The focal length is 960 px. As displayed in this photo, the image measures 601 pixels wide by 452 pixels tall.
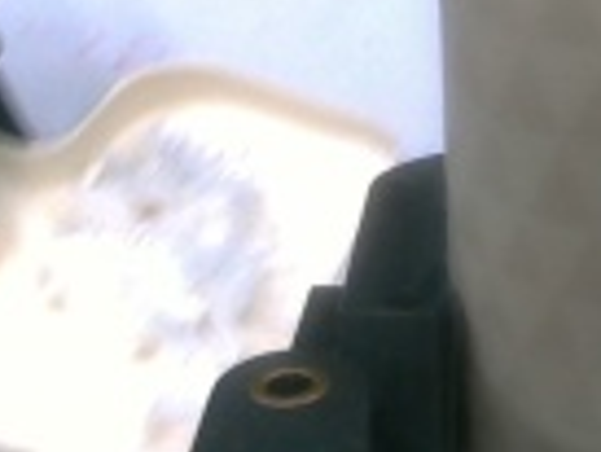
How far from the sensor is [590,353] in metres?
0.074

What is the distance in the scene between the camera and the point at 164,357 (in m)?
0.313

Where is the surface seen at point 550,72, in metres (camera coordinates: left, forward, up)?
(-0.017, 0.063, 0.010)

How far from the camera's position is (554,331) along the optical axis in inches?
2.93

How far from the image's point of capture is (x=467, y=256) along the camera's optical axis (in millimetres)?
78

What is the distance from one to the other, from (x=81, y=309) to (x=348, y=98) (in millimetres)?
147

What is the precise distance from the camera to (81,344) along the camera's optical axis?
0.319 metres

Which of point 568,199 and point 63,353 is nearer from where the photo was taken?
point 568,199

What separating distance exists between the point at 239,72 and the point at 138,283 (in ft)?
0.416

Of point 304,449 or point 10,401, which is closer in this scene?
point 304,449

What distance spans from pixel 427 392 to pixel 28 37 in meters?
0.401

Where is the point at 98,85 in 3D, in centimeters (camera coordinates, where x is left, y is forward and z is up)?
(8.1, 41.9, 5.9)

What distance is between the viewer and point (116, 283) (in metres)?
0.336

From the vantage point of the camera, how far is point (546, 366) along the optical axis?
7.7 centimetres

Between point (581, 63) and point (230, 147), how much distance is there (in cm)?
32.7

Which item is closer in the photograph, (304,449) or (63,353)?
(304,449)

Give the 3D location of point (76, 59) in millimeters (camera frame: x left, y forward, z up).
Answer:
(93, 434, 72)

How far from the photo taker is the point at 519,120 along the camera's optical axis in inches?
2.62

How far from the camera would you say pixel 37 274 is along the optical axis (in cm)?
34.1

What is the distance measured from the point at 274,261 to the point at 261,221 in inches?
0.82

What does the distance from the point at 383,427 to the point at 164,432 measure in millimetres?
224
